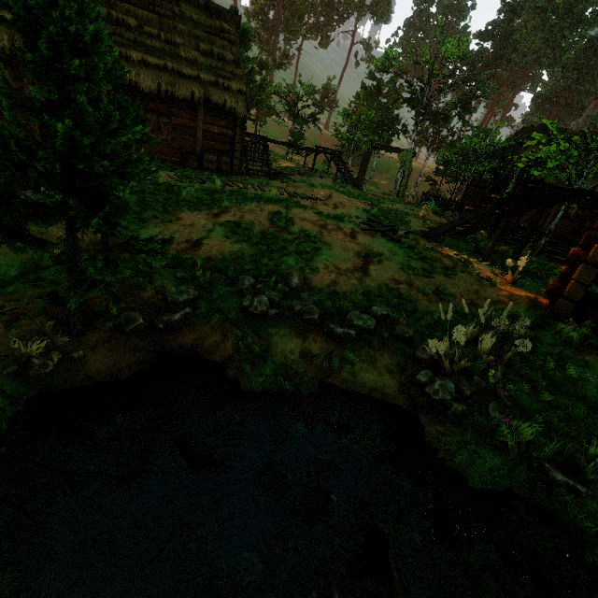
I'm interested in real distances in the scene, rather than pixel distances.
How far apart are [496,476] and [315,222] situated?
8.09 m

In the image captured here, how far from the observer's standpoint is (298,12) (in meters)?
44.6

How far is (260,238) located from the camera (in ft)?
26.2

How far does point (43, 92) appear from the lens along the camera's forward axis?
4.10 meters

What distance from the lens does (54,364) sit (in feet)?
12.3

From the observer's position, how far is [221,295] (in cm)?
574

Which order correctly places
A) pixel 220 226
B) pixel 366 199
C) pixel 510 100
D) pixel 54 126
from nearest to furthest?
pixel 54 126 → pixel 220 226 → pixel 366 199 → pixel 510 100

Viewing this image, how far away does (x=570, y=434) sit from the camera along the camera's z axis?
4.11 m

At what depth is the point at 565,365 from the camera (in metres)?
5.04

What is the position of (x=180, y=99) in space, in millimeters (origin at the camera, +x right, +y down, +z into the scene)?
(-5482, -9252, 13867)

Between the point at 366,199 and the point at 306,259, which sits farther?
the point at 366,199

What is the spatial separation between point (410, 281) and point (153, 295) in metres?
5.79

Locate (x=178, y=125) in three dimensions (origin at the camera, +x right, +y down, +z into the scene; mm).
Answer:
(-5876, -8482, 14633)

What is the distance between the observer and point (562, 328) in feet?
18.5

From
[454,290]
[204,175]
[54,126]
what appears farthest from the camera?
[204,175]

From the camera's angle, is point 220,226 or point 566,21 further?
point 566,21

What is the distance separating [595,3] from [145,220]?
69262mm

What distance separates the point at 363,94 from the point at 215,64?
28906 millimetres

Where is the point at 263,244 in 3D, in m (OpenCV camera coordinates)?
(-0.90, -1.40, 7.66)

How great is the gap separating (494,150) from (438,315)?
2176cm

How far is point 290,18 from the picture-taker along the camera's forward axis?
45812mm

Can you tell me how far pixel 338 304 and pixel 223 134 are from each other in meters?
13.8

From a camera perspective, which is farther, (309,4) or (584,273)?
(309,4)
